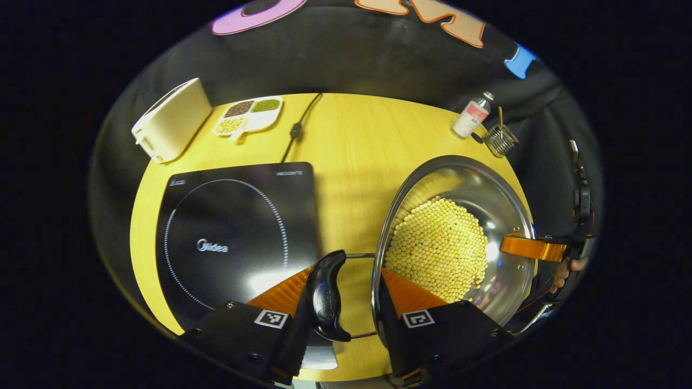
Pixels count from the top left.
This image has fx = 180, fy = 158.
1. Where along the depth axis is the round yellow wooden worktop near (357, 140), counting from the camera?
[a] 0.276 meters
[b] 0.445 meters
[a] 0.276 meters
2. What is the depth value of the white divided tray near (248, 114)?
[a] 0.072 meters
[b] 0.272 meters
[c] 0.140 meters
[b] 0.272 meters
3. Depth estimate for the spot at (343, 79), please.
[a] 0.191 meters
[b] 0.319 meters
[b] 0.319 meters
4. what is distance of the spot at (363, 88) to the camera
[a] 0.349 meters
[b] 0.224 meters
[a] 0.349 meters
5. Estimate the camera's range to the spot at (451, 204).
[a] 0.197 meters
[b] 0.361 meters
[a] 0.197 meters
6. So how far away from us is the shiny stainless steel pot near (476, 189) in this picture?
[a] 0.104 meters
[b] 0.179 meters
[b] 0.179 meters
7. Find the depth of the spot at (381, 105).
[a] 0.341 meters
[b] 0.194 meters
[c] 0.599 meters
[d] 0.111 meters
[a] 0.341 meters
